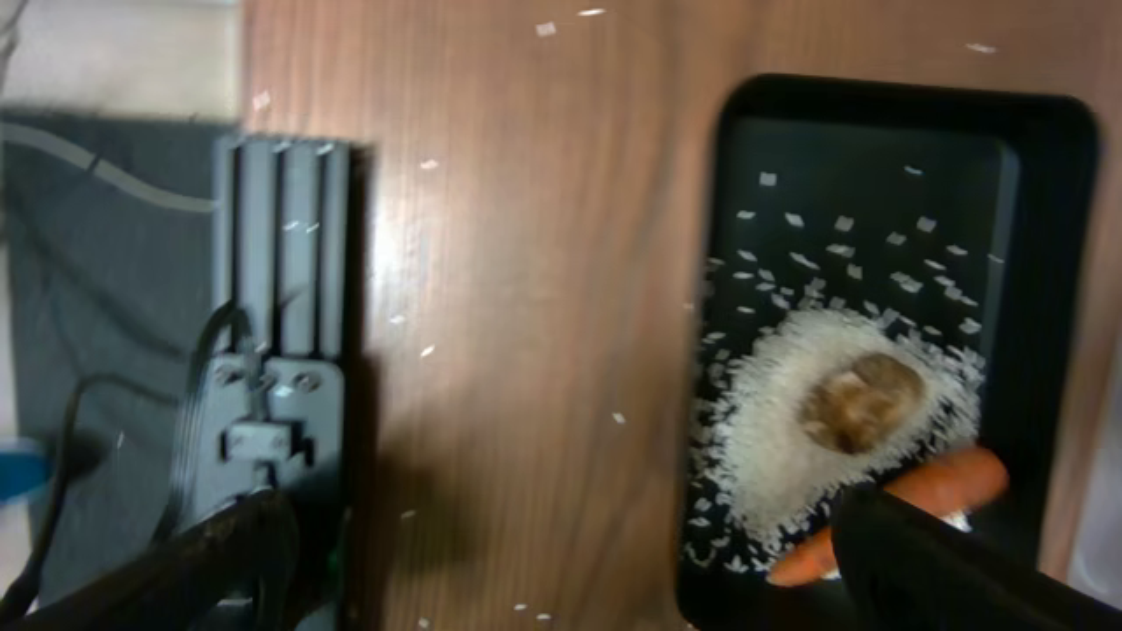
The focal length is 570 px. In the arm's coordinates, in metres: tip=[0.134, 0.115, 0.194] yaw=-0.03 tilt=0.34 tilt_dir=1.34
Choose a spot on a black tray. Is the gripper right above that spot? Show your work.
Black tray: pixel (1033, 142)
Where the gripper would land: (535, 333)
Offset right in the image ≈ 0.253 m
Offset up in the image ≈ 0.103 m
Image right, in the arm's axes = (cos(yaw), sin(yaw)) = (cos(-0.03), sin(-0.03)) = (1.000, -0.030)
Image up, in the arm's axes = (-sin(yaw), cos(yaw)) = (0.030, 1.000)
Move = offset right · image right + offset up · image up = 0.253 · (1.000, -0.030) + 0.103 · (0.030, 1.000) = (0.256, 0.095) m
Goal = tip + move = (0.134, 0.115) + (0.256, 0.095) = (0.390, 0.210) m
Length of the move = √(0.256² + 0.095²) = 0.273 m
Lined up (within 0.02 m)? 0.273 ≥ 0.02, so no
